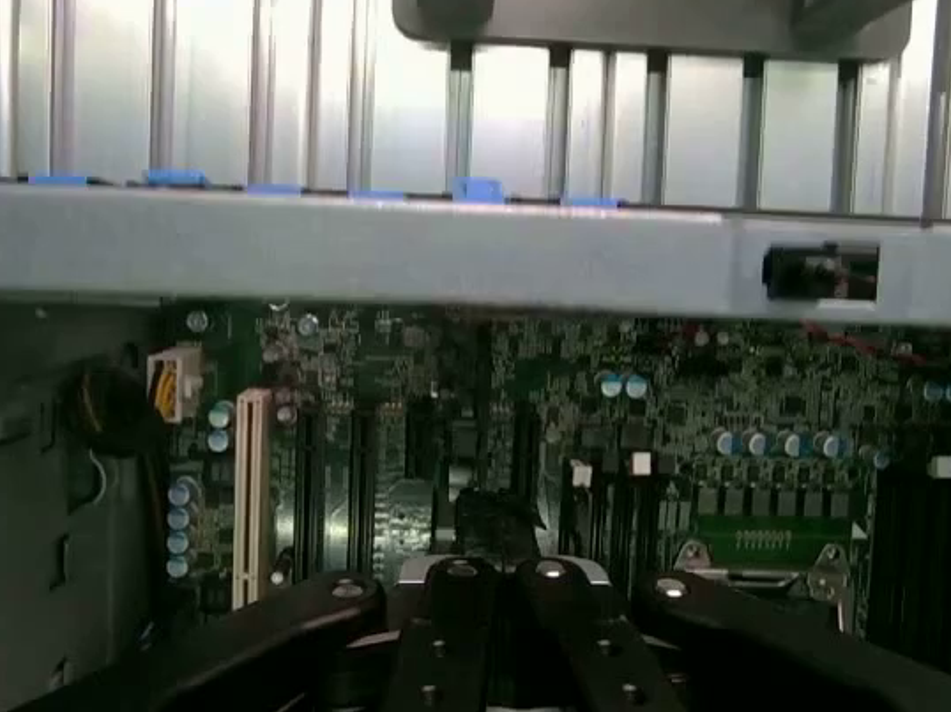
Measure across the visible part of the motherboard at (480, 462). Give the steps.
True size ~ 27.3 cm
Endpoints: (169, 455), (880, 473)
Size in pixels = sqrt((880 - 169)**2 + (473 - 455)**2) = 711 px
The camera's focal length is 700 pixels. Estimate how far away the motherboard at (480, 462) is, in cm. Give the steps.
Distance = focal length * true size / size in pixels = 700 * 27.3 / 711 = 26.9 cm
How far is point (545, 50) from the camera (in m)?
0.278
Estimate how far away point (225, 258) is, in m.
0.111
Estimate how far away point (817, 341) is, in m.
0.267
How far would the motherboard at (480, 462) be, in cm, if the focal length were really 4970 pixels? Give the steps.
Distance = focal length * true size / size in pixels = 4970 * 27.3 / 711 = 190.8 cm
